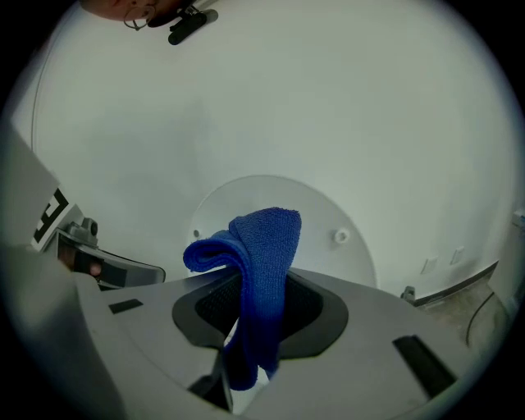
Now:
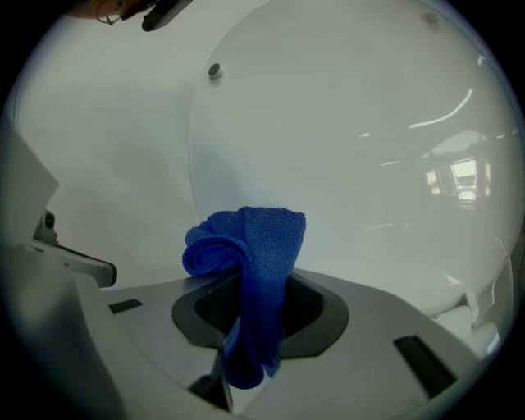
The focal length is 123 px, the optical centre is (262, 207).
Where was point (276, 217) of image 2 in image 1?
moved
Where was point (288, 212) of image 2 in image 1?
moved
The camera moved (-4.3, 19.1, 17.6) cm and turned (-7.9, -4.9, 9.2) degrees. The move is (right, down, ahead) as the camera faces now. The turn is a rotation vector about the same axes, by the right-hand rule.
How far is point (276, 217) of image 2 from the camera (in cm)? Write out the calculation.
In image 1: it moved, so can't triangulate
Depth by eye ≈ 10.0 cm
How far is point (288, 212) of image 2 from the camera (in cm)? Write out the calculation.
In image 1: it moved, so can't triangulate
Depth by eye ≈ 10.1 cm
